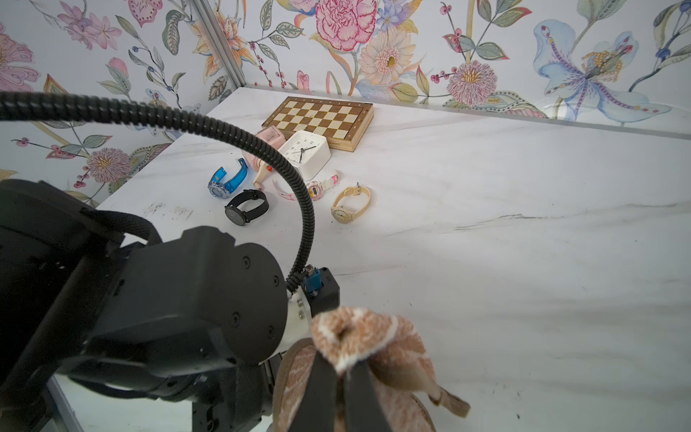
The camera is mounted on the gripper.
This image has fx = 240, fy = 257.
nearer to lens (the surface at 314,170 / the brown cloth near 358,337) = the brown cloth near 358,337
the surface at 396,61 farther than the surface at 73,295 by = 443 mm
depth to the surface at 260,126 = 636 mm
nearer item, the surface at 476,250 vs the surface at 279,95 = the surface at 476,250
